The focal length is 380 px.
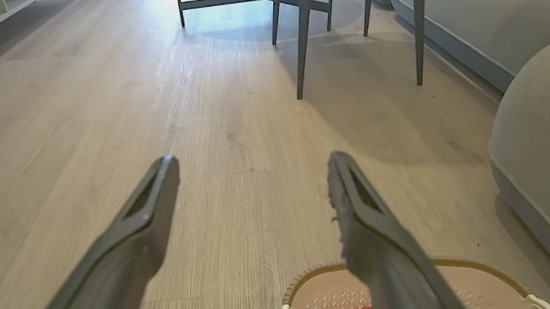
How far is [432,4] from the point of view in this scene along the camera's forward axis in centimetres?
134.1

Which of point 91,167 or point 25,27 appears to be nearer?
point 91,167

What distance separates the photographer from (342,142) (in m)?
0.961

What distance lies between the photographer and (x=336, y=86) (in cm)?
120.0

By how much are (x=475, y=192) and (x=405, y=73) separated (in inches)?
22.18

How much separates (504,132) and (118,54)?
1.401 metres

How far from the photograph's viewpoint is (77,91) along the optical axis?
1.260 meters

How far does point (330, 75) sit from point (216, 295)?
845 millimetres

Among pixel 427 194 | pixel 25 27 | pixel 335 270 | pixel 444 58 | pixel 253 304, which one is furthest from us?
pixel 25 27

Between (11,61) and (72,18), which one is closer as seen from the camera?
(11,61)

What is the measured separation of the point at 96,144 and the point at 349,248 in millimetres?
1056

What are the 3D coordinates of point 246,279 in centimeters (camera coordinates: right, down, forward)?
(-5.1, 21.5, 67.5)

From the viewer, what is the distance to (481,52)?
110.4cm

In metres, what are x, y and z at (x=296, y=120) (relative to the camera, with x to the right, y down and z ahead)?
(0.058, -0.098, 1.055)

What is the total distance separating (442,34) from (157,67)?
104.7cm

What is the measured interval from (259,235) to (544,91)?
542 mm

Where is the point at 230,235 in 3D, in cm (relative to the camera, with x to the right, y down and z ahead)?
(-8.8, 15.7, 75.4)

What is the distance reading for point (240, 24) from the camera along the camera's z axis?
66.66 inches

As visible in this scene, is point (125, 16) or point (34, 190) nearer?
point (34, 190)

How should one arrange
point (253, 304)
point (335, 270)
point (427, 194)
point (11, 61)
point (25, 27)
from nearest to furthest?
1. point (335, 270)
2. point (253, 304)
3. point (427, 194)
4. point (11, 61)
5. point (25, 27)

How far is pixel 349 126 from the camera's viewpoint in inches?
40.28

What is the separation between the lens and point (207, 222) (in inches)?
30.79

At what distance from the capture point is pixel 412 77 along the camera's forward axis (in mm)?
1222
